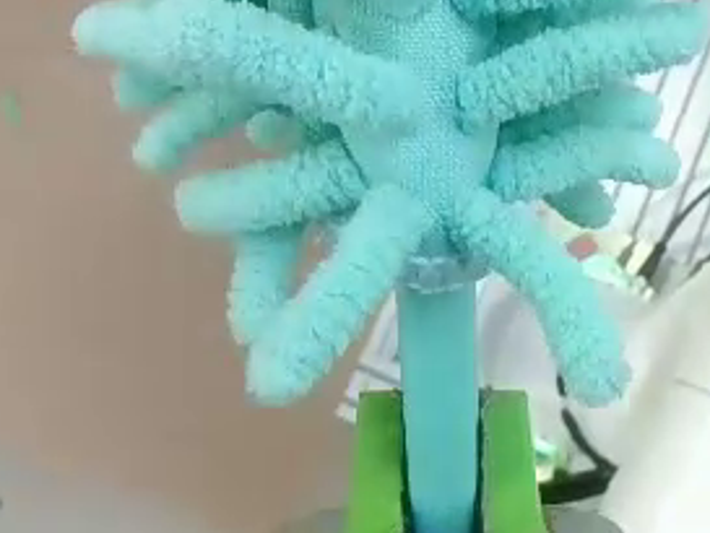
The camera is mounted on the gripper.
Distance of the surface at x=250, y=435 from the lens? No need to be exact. approximately 63 centimetres
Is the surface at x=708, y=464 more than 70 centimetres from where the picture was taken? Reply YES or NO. NO
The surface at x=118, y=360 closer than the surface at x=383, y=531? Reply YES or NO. NO
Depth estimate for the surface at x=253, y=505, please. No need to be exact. approximately 63 centimetres
